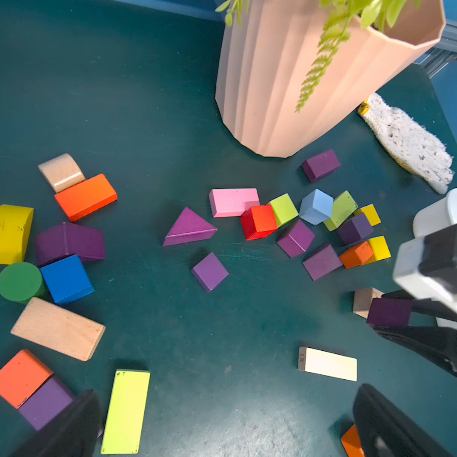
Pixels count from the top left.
Q: from the fingertips, is the flowerpot at 269,51 under 0.1 metres away
(Y/N)
A: N.
Q: Lateral offset direction of the cube at 66,278 relative to the TCP: left or right?
A: Left.
Q: In this wrist-cam shot, is the purple brick at 208,270 right of the fingers? (Y/N)
A: N.
Q: What's the forward offset of the purple brick at 208,270 from the fingertips along the tool axis?
A: 0.172 metres.
Q: Range to the cube at 66,278?
A: 0.214 metres.
